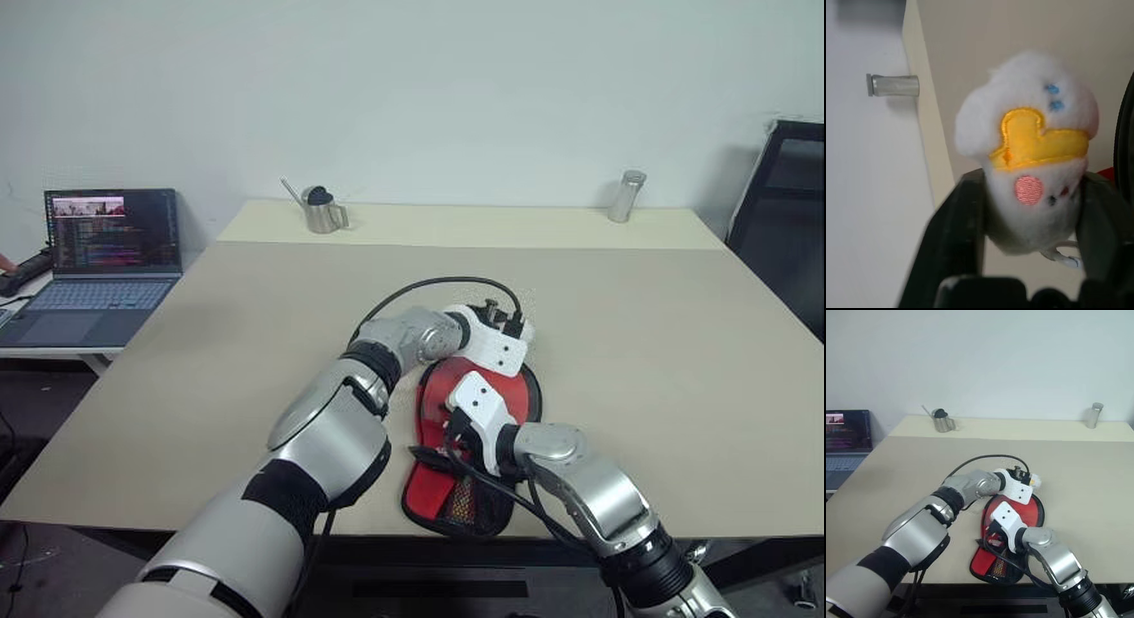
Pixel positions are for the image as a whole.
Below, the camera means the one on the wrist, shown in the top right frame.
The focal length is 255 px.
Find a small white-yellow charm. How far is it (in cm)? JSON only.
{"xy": [1026, 128], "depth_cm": 7.5}
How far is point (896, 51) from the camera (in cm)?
74.6
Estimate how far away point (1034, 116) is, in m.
0.075
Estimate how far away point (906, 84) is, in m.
0.634
